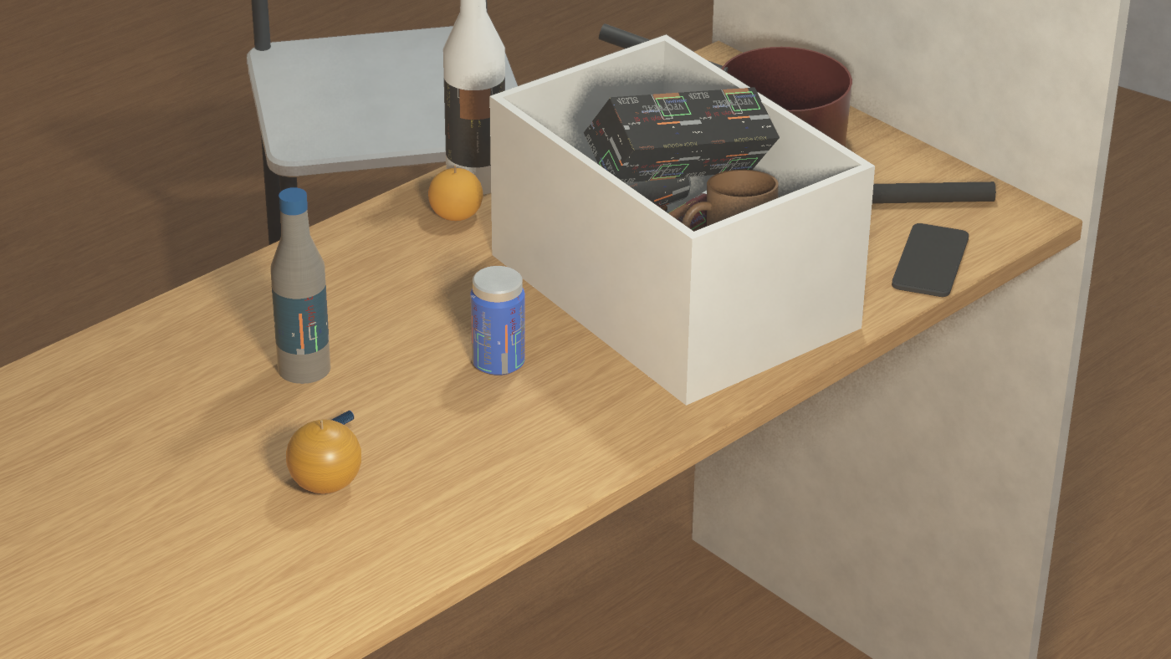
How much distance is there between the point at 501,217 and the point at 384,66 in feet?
4.585

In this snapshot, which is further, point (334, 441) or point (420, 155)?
point (420, 155)

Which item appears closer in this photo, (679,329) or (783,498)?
(679,329)

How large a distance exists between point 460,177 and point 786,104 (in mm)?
503

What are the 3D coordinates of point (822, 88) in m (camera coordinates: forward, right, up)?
(3.391, 0.310, 0.316)

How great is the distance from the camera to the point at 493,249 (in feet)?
10.285

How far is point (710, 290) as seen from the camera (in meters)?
2.825

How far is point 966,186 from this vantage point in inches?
127.42

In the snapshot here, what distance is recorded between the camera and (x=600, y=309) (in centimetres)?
297.4

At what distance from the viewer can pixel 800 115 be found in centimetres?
325.1

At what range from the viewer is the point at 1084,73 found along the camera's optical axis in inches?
122.94

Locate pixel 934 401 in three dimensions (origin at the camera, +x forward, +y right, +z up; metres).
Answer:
(3.556, 0.479, -0.099)

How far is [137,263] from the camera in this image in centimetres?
476.1

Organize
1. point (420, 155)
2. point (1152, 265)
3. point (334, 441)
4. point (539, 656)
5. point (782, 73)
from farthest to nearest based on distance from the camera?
point (1152, 265) → point (420, 155) → point (539, 656) → point (782, 73) → point (334, 441)

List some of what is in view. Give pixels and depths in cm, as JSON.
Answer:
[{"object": "phone", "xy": [930, 260], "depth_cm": 312.6}, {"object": "box", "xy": [681, 134], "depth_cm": 292.3}]

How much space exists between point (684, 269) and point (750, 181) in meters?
0.261

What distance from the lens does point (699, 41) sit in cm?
548.3

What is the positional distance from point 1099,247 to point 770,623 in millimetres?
1263
